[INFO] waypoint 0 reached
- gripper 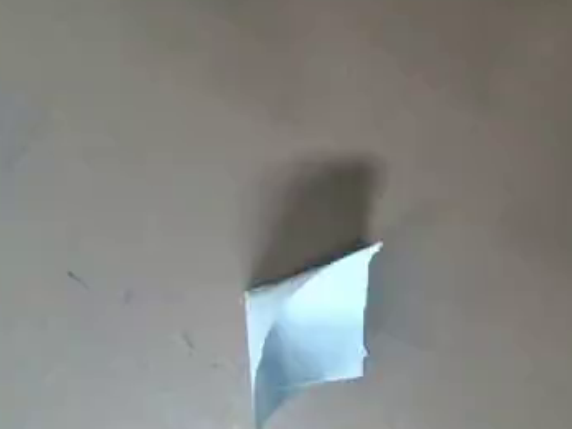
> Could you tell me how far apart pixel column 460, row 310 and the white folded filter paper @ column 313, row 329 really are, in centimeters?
6.1cm
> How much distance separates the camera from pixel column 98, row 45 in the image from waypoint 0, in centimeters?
21.6cm
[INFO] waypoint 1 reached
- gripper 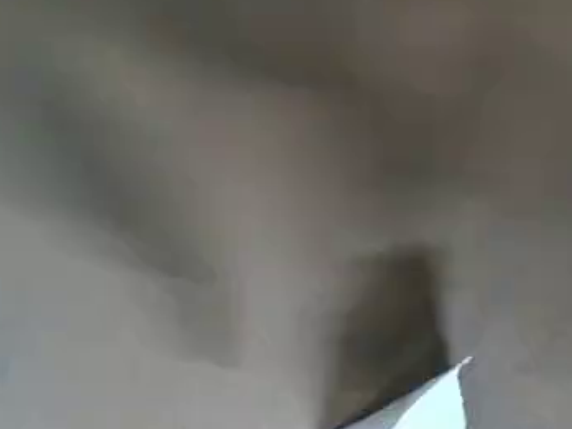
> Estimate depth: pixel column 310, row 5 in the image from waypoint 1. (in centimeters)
16.0cm
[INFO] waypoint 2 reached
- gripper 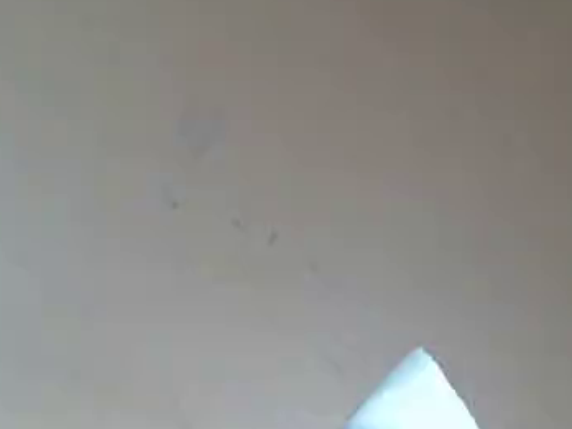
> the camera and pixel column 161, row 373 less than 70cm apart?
Yep
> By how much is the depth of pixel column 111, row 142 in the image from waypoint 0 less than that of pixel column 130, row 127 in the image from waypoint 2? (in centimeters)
12.0cm
